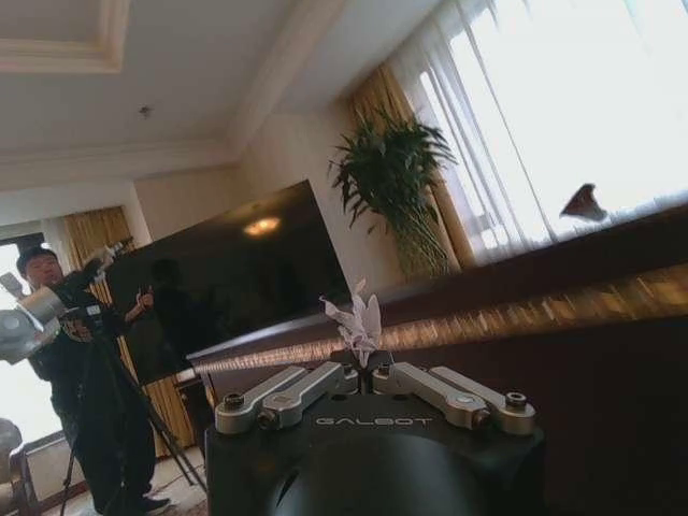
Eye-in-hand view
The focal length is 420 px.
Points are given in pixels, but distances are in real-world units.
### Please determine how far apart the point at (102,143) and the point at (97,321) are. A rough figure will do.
144 cm

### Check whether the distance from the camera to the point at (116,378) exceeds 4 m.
No

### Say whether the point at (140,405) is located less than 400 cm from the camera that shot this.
Yes

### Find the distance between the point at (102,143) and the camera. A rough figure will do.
300 cm

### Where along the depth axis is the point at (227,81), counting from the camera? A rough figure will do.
285 cm

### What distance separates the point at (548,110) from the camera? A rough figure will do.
232 cm

